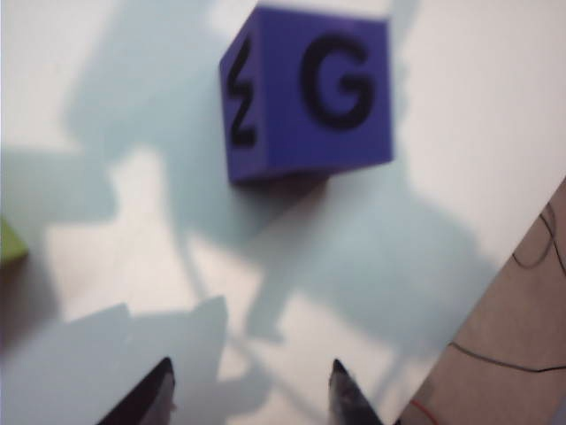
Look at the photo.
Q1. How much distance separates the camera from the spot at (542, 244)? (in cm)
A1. Roughly 133.1 cm.

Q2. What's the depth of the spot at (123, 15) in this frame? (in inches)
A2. I'd estimate 6.2 in.

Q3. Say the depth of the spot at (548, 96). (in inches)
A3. Somewhere near 10.1 in.

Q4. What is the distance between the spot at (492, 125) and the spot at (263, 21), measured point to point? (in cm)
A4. About 16.8 cm.

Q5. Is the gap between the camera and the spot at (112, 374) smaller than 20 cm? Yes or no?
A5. yes

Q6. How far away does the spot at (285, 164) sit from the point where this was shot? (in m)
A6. The depth is 0.130 m.

